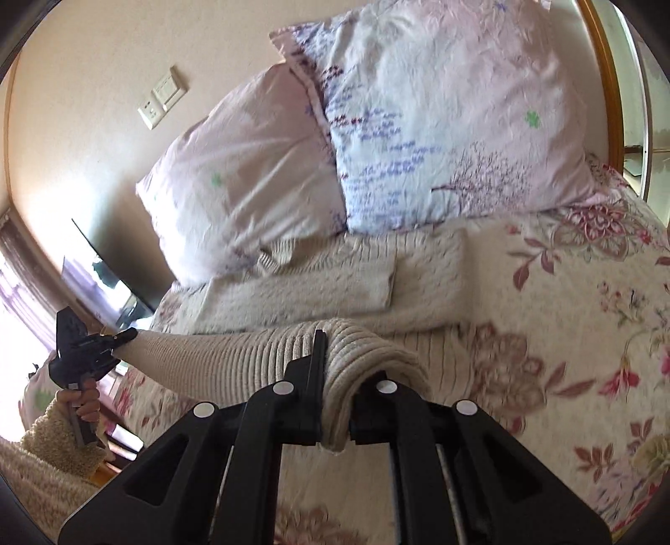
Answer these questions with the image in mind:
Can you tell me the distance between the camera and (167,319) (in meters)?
0.60

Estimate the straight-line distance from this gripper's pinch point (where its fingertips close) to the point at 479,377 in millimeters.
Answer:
149

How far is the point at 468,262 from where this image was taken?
272 millimetres

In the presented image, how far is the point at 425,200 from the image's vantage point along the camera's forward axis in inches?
12.67

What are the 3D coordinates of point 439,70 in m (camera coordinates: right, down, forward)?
(0.134, -0.258, 0.234)

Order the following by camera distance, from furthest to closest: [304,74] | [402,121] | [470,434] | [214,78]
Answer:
1. [214,78]
2. [304,74]
3. [402,121]
4. [470,434]

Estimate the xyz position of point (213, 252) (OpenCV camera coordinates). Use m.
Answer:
(-0.247, -0.041, 0.488)

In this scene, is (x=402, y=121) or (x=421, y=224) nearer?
(x=402, y=121)

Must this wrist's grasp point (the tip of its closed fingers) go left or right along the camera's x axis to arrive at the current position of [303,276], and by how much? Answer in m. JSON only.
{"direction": "left", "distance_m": 0.051}

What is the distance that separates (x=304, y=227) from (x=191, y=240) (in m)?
0.25

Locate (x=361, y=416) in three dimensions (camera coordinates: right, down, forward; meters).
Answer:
(0.009, 0.045, 0.072)

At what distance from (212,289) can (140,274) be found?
2.243ft

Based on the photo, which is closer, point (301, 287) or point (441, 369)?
point (441, 369)

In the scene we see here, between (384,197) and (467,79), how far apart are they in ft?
0.68

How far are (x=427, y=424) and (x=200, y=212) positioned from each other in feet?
1.62

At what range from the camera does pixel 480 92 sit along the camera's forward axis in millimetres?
221

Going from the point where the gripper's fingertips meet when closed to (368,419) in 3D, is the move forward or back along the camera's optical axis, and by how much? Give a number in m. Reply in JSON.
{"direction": "back", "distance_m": 0.059}

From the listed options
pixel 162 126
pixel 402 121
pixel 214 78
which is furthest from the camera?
pixel 162 126

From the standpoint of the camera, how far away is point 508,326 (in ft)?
0.67

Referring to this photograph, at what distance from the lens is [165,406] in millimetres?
336

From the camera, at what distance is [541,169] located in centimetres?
22.3

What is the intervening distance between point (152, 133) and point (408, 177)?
2.157ft

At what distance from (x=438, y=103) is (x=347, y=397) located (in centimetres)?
33.4

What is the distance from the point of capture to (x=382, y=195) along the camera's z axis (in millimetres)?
348

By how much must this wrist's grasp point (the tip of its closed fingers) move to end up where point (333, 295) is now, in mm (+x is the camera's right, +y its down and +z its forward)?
(-3, -5, 221)

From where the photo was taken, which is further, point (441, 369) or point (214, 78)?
point (214, 78)

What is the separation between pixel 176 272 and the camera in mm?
588
